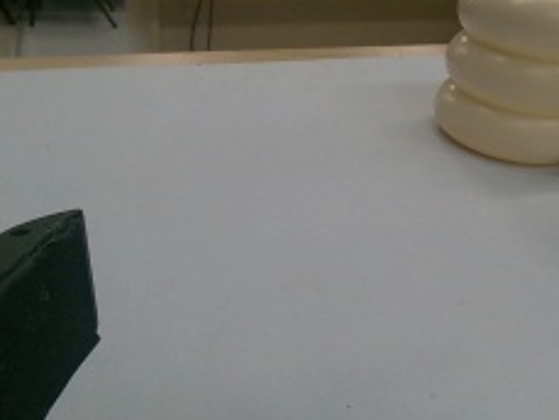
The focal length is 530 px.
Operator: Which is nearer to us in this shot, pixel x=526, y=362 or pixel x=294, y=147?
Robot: pixel x=526, y=362
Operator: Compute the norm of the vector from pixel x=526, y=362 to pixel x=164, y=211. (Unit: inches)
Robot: 6.8
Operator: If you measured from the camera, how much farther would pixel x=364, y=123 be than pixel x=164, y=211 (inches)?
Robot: 4.5
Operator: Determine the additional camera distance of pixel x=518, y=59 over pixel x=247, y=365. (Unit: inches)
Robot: 4.7
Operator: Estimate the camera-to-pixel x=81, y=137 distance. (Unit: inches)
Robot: 12.8
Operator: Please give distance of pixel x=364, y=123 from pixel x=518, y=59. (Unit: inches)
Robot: 4.3
